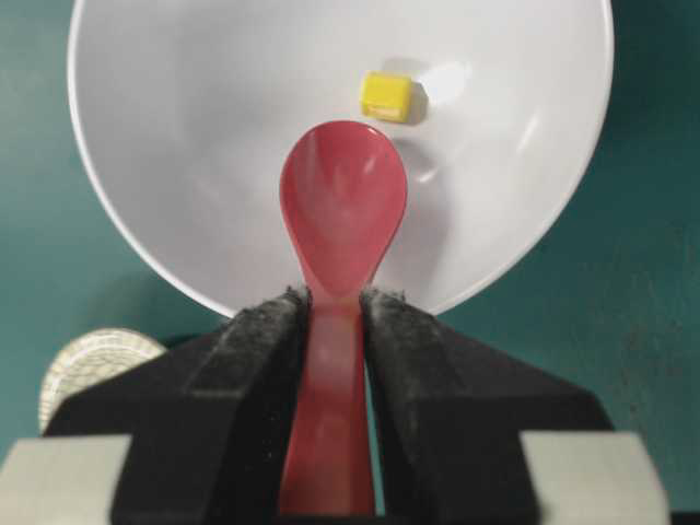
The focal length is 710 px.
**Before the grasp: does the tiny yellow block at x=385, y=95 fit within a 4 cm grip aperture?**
Yes.

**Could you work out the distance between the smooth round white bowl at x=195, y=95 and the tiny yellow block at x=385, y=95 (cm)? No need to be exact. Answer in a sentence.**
The vector from the smooth round white bowl at x=195, y=95 to the tiny yellow block at x=385, y=95 has a length of 6 cm.

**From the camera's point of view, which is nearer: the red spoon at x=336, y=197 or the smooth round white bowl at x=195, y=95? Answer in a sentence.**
For the red spoon at x=336, y=197 versus the smooth round white bowl at x=195, y=95, closer to the camera is the red spoon.

